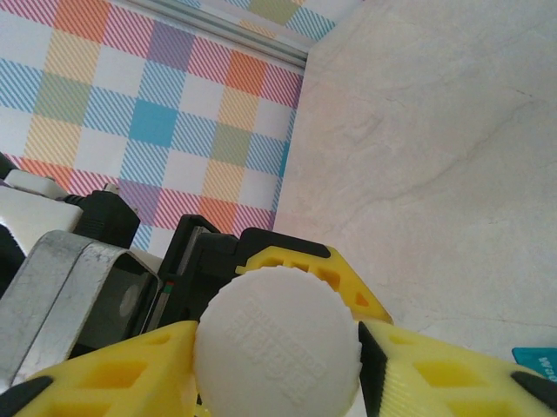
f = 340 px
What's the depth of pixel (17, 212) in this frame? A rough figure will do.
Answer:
Approximately 10 centimetres.
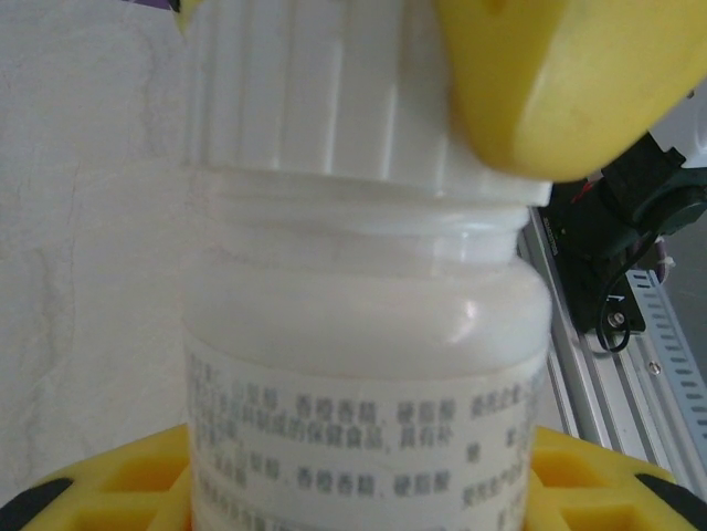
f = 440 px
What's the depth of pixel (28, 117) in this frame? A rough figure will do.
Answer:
Approximately 36 centimetres.
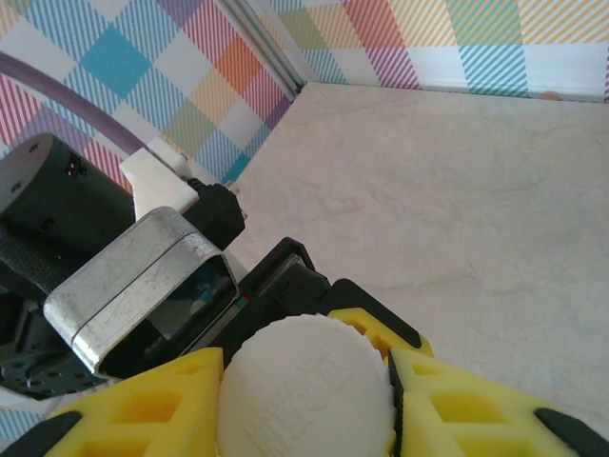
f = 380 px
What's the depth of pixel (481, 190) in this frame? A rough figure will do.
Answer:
Approximately 48 centimetres.
